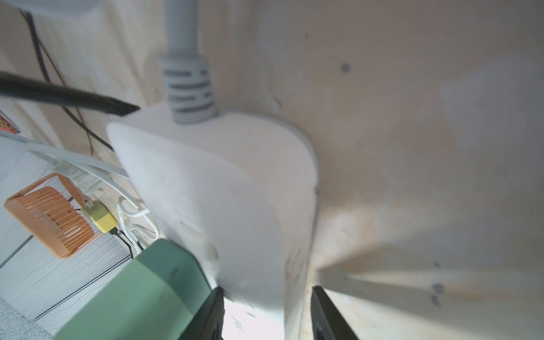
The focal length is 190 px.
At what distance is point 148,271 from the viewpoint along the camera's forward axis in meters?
0.078

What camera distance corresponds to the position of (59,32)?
10.0 cm

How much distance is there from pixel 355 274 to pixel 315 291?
0.019m

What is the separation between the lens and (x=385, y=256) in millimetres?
66

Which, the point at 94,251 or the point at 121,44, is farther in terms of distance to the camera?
the point at 94,251

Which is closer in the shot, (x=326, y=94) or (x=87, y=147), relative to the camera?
(x=326, y=94)

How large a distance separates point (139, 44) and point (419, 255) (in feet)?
0.390

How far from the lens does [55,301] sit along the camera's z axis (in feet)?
1.868

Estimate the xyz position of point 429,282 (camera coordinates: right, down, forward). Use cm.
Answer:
(5.3, 3.2, 6.2)

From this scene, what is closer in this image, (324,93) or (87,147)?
(324,93)

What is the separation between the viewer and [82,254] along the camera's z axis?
1.857 ft

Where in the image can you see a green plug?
[141, 294]

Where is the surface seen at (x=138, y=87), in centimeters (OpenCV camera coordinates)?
(-6.1, -3.9, 8.9)

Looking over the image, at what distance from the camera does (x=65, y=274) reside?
1.848 feet

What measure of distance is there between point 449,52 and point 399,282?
6.8cm

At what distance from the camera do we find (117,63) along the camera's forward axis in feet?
0.288

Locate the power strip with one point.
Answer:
[221,191]

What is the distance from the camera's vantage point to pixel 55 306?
57.5cm

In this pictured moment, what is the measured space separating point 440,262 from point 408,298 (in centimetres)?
2.4
